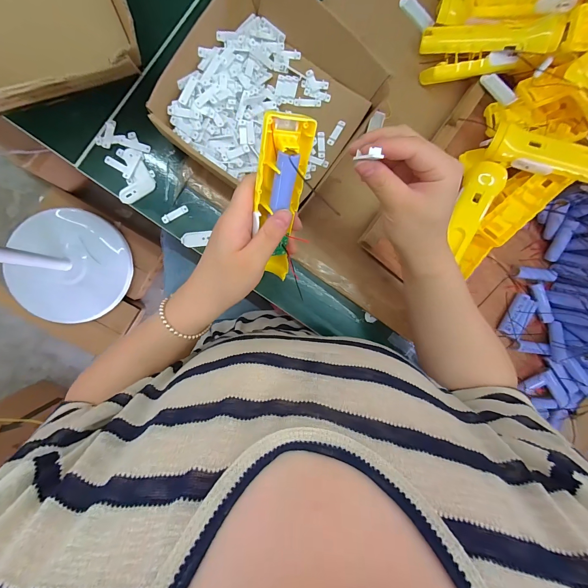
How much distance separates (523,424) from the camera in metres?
0.262

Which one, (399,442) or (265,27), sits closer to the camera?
(399,442)

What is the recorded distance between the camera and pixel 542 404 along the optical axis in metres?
0.491

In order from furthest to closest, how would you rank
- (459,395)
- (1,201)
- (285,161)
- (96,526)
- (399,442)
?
(1,201), (459,395), (285,161), (399,442), (96,526)

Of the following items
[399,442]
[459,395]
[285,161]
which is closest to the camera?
[399,442]

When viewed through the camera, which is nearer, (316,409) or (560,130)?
(316,409)

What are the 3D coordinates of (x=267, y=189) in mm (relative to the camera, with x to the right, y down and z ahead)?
(-23, -92, 263)

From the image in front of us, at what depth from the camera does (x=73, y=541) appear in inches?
6.03

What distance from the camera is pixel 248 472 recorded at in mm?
175

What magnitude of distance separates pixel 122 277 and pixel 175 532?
1.002 m

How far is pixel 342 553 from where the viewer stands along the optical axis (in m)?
0.150

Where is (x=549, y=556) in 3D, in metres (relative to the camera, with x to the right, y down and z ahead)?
(0.138, 0.142, 0.160)

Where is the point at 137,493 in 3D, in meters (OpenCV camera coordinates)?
(-0.091, 0.115, 0.172)

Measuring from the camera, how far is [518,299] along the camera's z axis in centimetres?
45.3

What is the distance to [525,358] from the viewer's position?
47.8 centimetres

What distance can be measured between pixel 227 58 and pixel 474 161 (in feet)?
1.161

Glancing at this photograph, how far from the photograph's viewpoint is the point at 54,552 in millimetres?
149

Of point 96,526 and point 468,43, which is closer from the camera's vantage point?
point 96,526

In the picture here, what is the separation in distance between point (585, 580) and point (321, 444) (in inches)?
5.77

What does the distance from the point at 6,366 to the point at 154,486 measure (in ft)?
4.160

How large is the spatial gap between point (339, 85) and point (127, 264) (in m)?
0.878

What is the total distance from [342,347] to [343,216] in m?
0.220

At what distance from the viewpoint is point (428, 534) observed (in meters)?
0.158
